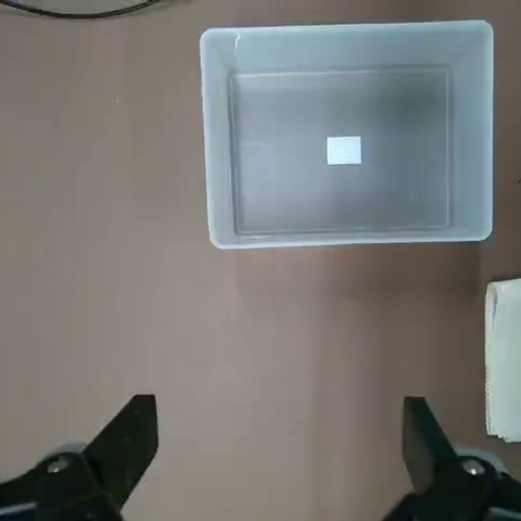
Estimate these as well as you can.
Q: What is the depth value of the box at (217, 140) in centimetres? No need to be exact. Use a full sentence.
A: The range from the camera to the box is 51cm.
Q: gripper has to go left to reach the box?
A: Yes.
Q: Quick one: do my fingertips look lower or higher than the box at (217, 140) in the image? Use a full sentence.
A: In the image, the fingertips appear lower than the box at (217, 140).
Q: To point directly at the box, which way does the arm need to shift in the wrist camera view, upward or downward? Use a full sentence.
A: The gripper, to aim squarely at the box, must move in the image up.
